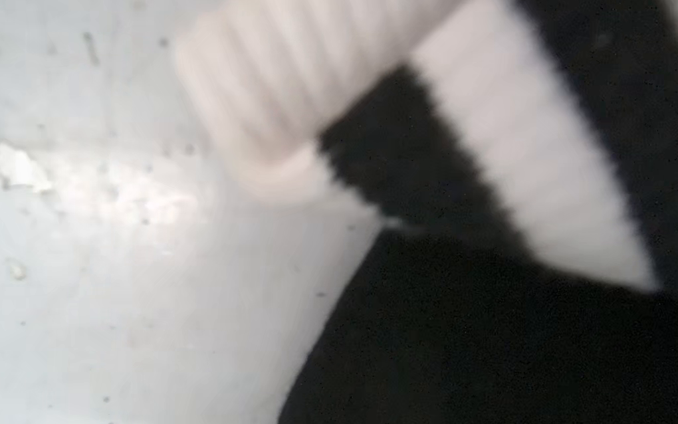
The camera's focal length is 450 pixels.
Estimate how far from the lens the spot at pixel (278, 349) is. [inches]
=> The spot at pixel (278, 349) sits about 3.1 in away.
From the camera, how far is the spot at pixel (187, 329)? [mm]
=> About 78 mm from the camera.
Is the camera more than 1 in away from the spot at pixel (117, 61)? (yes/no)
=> Yes
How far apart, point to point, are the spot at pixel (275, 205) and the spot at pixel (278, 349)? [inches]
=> Close to 1.1 in.
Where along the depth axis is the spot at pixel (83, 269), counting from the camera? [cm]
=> About 7.3 cm from the camera.
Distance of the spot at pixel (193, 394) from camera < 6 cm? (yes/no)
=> No
